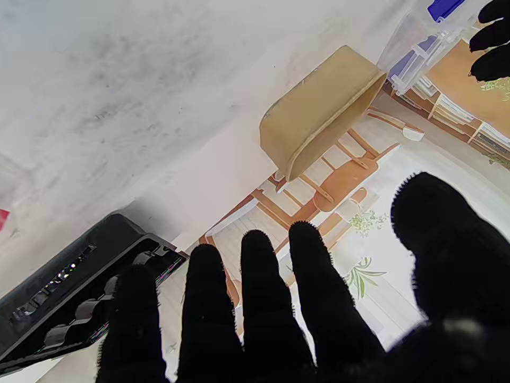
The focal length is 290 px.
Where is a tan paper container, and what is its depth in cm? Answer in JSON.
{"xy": [316, 112], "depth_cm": 31.1}
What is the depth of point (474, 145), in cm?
69.1
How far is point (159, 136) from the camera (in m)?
0.206
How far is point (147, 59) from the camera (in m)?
0.152
